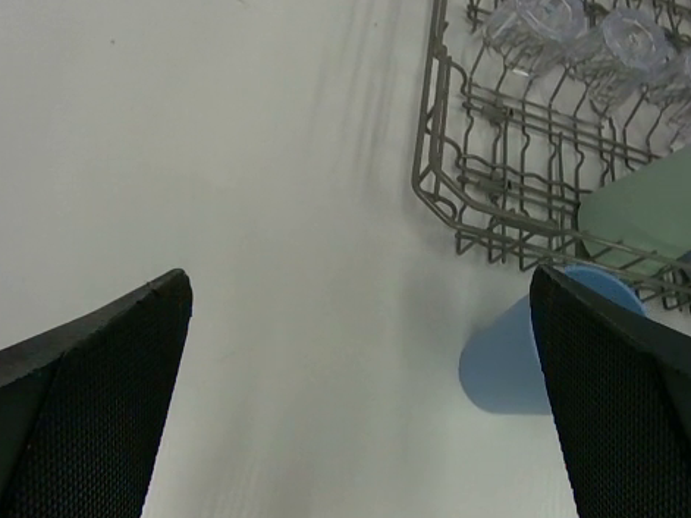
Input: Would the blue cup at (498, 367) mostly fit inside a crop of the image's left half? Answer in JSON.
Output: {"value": "no"}
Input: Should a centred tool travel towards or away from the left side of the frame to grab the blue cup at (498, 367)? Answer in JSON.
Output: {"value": "away from"}
